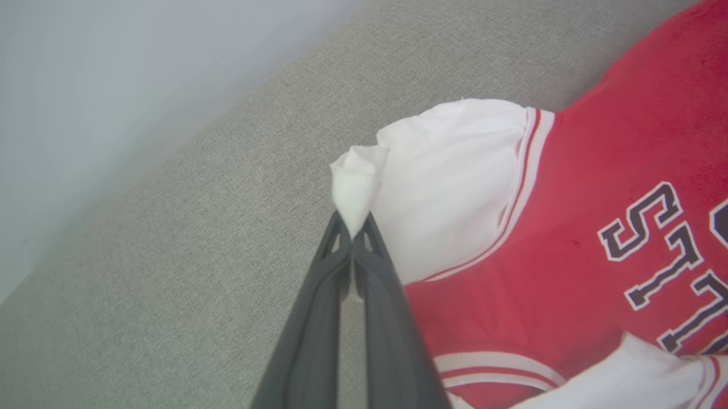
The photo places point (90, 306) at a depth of 22.7 centimetres.
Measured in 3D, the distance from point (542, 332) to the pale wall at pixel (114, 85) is 51.6 centimetres.
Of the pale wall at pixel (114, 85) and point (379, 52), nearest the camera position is point (379, 52).
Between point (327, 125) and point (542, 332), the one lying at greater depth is point (327, 125).
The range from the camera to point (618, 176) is 19.8 centimetres.
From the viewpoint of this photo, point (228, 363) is 19.1 centimetres away.
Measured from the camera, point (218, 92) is 42.4 centimetres away.
